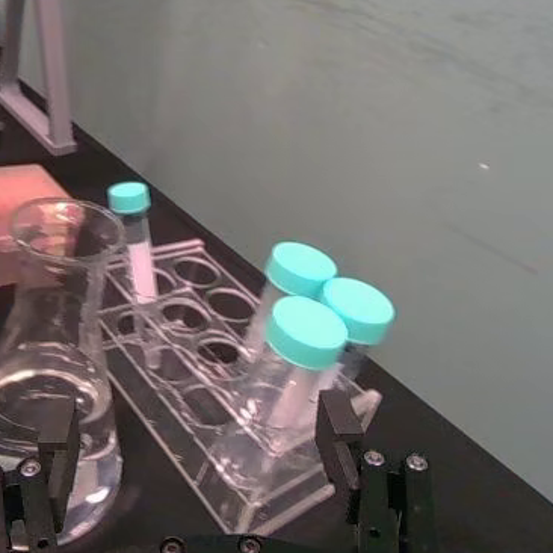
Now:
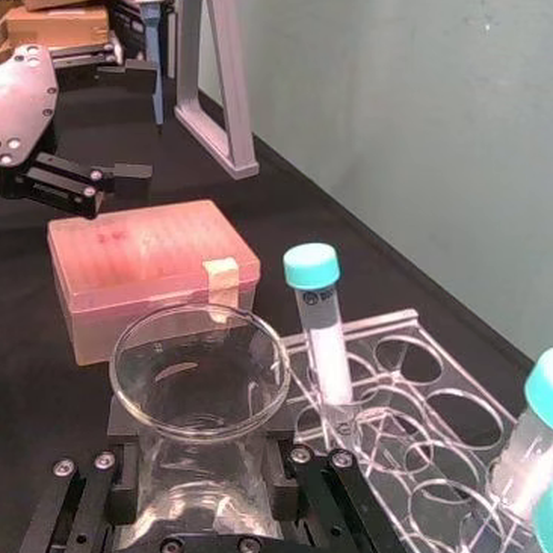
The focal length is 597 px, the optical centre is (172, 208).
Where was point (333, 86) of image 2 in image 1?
[135, 86]
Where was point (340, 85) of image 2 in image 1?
[142, 85]
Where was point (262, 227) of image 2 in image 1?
[79, 194]
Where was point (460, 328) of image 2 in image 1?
[233, 268]
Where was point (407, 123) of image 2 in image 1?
[197, 121]
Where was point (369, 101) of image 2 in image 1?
[166, 101]
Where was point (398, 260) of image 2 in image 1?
[189, 221]
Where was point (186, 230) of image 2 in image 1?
[19, 187]
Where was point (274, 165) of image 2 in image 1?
[88, 146]
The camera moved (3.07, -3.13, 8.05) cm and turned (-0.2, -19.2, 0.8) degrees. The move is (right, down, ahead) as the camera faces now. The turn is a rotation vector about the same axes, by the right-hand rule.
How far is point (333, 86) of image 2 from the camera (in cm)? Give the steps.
Match in image 1: (135, 86)
Lens distortion: small
Without the rotation = (135, 86) rotated by (0.2, 19.2, -0.8) degrees = (338, 78)
Shift in y = 78 - 86 = -8 px, too small to triangulate
Depth by eye ≈ 111.9 cm
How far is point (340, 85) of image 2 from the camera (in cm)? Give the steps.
Match in image 1: (142, 85)
Lens distortion: small
Without the rotation = (142, 85) rotated by (0.2, 19.2, -0.8) degrees = (345, 77)
Shift in y = 77 - 85 = -8 px, too small to triangulate
Depth by eye ≈ 109.8 cm
